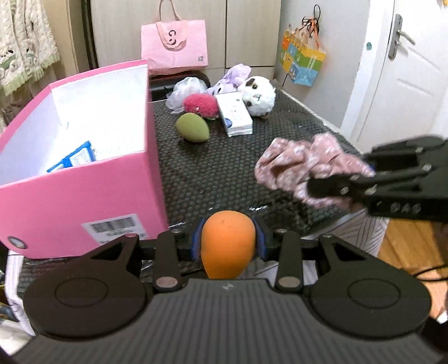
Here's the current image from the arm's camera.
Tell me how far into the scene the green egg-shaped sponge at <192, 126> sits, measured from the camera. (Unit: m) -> approx. 0.29 m
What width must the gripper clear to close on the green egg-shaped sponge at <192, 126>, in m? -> approx. 0.04 m
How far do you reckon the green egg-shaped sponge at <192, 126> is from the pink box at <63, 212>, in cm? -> approx. 21 cm
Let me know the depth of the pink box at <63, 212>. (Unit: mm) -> approx. 114 mm
